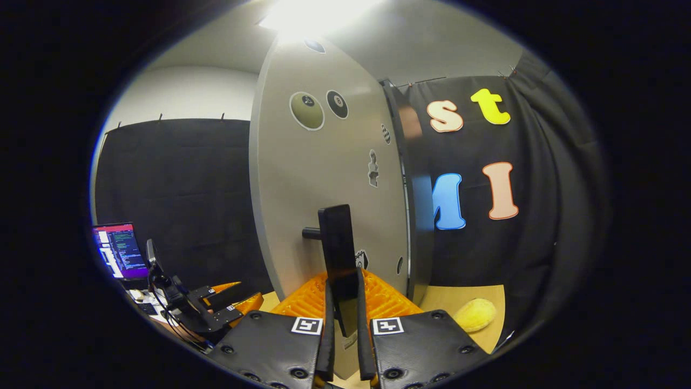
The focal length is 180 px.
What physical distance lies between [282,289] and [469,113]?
98.7 centimetres

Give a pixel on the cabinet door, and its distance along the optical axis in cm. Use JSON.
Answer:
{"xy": [324, 178], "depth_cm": 14.6}

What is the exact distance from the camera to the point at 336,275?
102mm

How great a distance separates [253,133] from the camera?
0.102m

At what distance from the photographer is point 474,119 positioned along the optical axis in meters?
0.580

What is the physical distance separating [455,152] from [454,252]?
0.508 meters

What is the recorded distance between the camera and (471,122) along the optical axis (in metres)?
0.593

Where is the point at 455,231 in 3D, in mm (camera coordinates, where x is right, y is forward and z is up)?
(474, 630, -161)

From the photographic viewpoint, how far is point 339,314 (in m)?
0.097

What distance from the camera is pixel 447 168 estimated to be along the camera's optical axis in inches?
26.38

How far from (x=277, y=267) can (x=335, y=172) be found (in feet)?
0.340

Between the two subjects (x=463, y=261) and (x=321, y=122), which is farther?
(x=463, y=261)

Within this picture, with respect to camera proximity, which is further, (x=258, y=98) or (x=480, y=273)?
(x=480, y=273)

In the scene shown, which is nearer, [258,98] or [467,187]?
[258,98]

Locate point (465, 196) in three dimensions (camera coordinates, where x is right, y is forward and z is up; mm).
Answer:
(511, 620, 9)

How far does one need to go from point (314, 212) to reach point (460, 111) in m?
0.925

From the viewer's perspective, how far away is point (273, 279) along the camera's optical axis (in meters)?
0.095

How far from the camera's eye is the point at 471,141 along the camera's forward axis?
1.975ft
